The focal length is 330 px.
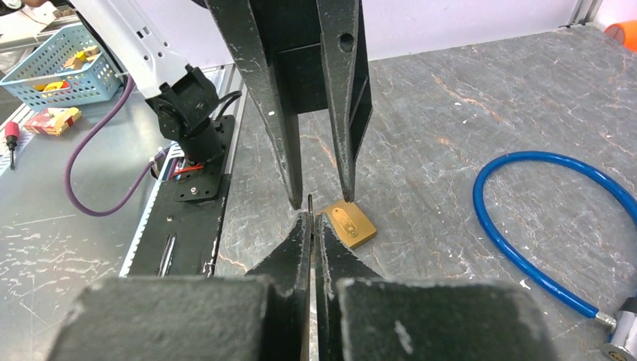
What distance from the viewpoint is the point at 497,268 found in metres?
0.354

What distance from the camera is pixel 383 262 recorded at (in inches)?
14.98

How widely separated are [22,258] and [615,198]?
79.2 cm

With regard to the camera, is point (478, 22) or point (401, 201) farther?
point (478, 22)

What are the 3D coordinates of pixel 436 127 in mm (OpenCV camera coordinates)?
(190, -86, 515)

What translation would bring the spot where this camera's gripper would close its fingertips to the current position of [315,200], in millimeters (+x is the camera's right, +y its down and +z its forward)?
(-1, 10, 307)

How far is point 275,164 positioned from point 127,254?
0.244 metres

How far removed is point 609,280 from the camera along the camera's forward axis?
0.328 meters

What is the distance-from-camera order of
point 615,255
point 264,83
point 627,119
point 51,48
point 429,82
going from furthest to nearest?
point 51,48, point 429,82, point 627,119, point 615,255, point 264,83

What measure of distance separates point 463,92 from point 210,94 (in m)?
0.418

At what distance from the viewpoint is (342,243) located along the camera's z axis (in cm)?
10.6

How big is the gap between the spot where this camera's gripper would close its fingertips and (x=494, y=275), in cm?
29.1

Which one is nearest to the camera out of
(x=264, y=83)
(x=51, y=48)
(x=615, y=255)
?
(x=264, y=83)

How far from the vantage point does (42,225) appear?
50.4cm

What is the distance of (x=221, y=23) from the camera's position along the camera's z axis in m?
0.157

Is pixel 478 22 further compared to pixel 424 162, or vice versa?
pixel 478 22

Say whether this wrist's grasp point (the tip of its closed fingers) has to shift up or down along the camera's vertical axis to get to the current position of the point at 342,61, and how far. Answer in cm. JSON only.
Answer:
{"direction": "up", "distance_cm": 7.6}

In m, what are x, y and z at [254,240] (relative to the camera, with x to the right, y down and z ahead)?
(-0.083, 0.078, 0.429)

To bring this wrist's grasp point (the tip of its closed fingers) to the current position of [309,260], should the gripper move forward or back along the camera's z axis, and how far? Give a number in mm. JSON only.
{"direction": "back", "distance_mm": 57}

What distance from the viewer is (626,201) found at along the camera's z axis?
0.371 m

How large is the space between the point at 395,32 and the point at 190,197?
555mm

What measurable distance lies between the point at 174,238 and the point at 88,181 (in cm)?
24.0

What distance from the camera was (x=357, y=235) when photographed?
39.2 centimetres

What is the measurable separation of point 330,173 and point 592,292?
32.7 centimetres

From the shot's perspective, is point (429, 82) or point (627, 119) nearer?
point (627, 119)

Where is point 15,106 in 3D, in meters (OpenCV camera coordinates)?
(-0.731, -0.182, 0.781)

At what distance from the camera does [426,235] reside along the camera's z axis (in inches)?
15.51
